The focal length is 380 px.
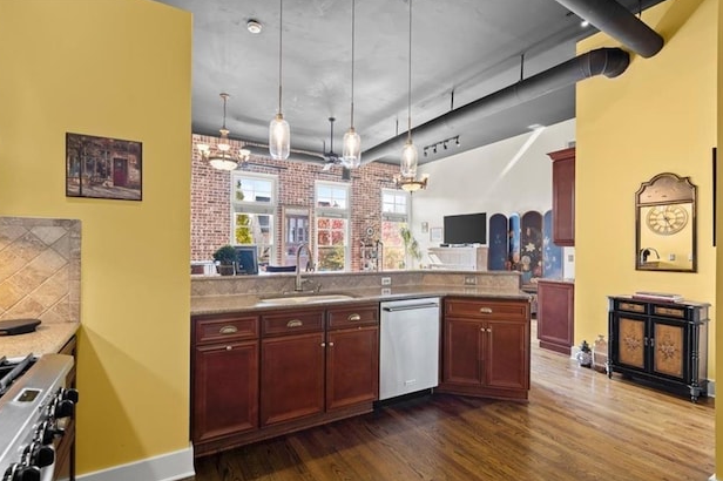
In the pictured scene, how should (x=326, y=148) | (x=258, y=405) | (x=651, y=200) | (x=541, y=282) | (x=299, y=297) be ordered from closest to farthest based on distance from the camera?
(x=258, y=405) < (x=299, y=297) < (x=651, y=200) < (x=541, y=282) < (x=326, y=148)

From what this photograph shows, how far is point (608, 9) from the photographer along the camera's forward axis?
2.98 meters

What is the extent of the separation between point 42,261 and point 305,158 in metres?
5.74

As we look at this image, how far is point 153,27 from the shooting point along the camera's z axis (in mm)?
2100

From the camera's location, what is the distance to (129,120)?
2.04 m

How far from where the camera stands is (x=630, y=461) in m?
2.30

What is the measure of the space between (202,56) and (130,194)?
2932 millimetres

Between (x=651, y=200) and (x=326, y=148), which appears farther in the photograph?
(x=326, y=148)

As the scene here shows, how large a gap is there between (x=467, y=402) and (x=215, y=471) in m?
1.99

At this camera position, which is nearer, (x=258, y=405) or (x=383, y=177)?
(x=258, y=405)

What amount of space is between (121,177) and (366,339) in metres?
1.92

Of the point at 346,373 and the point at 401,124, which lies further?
the point at 401,124

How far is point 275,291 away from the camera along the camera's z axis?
313 centimetres

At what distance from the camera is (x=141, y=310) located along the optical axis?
2061mm

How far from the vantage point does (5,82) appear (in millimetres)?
1794

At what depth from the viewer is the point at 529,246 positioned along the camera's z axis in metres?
7.15

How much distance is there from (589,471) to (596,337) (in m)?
2.38

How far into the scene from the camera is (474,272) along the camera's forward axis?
3.67m

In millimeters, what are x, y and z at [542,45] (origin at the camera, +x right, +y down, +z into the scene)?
(1931, -2079, 4097)

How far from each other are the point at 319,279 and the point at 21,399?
2410 millimetres

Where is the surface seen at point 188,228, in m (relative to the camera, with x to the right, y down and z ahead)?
(-0.99, -0.07, 2.18)

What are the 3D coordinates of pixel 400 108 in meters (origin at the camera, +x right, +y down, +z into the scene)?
(0.62, -2.08, 6.05)

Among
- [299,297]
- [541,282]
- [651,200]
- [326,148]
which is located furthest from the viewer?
[326,148]
